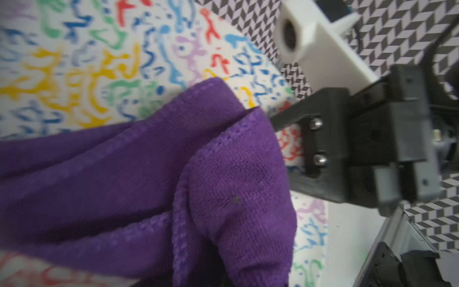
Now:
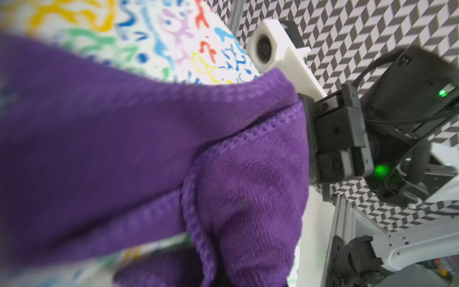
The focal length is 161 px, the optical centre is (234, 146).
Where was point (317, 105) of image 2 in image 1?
moved
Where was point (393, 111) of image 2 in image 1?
out of view
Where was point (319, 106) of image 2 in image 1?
moved
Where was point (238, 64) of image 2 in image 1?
moved
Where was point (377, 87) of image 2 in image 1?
moved
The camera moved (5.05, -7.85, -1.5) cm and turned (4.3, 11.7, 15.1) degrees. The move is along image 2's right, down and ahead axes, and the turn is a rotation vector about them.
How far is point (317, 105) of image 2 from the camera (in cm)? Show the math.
In image 1: it moved, so can't triangulate
Depth ≈ 12.3 cm
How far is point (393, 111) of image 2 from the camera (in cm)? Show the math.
In image 1: out of view, so can't triangulate
Depth ≈ 14.5 cm
